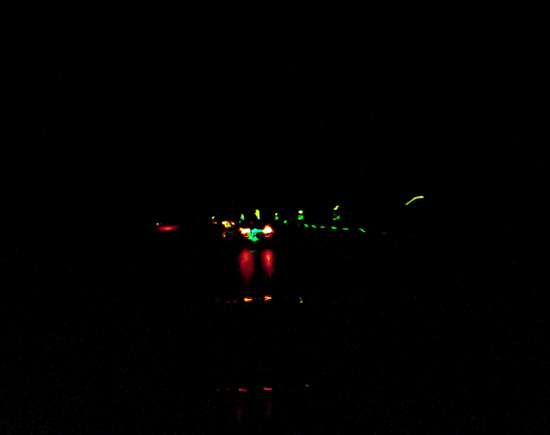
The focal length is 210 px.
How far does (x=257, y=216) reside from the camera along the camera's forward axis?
39291mm

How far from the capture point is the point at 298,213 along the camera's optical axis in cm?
2470

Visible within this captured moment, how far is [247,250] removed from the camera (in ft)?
35.4

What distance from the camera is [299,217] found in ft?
81.1

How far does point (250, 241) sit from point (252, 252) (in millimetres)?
586

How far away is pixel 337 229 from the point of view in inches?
639

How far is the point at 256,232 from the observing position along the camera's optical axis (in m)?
11.1

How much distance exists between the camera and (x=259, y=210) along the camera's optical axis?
39.4 meters

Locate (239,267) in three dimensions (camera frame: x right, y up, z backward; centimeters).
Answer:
(-136, -173, -705)

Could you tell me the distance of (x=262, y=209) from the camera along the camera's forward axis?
3934cm

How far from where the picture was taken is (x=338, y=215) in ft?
55.5

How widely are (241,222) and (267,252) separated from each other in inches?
1430

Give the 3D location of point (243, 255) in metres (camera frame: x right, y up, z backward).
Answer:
(-1.66, -1.78, -9.54)

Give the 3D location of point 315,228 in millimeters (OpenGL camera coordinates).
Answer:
(3553, -1175, -19784)

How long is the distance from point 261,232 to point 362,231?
623 cm
